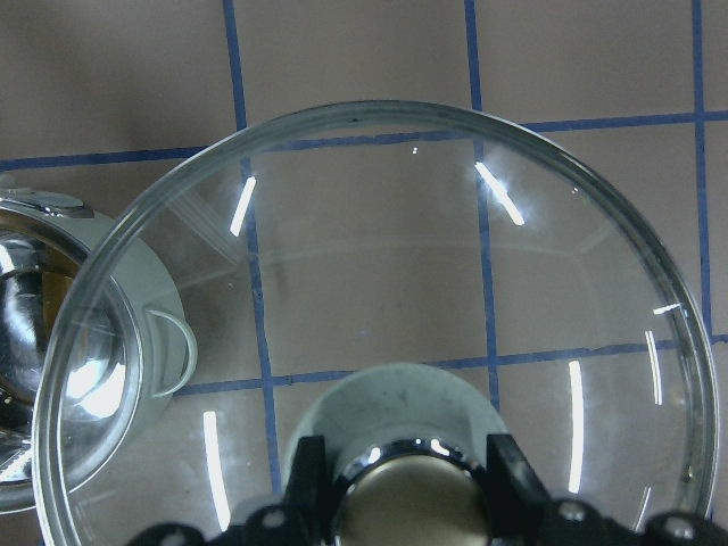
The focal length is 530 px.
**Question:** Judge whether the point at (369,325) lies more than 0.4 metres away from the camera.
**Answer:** yes

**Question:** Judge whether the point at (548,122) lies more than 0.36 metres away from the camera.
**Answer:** yes

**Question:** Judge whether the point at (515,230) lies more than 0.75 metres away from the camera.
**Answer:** no

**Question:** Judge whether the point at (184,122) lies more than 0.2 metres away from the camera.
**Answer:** yes

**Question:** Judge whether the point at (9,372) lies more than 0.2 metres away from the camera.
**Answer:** yes

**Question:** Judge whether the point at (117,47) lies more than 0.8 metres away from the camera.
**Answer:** no

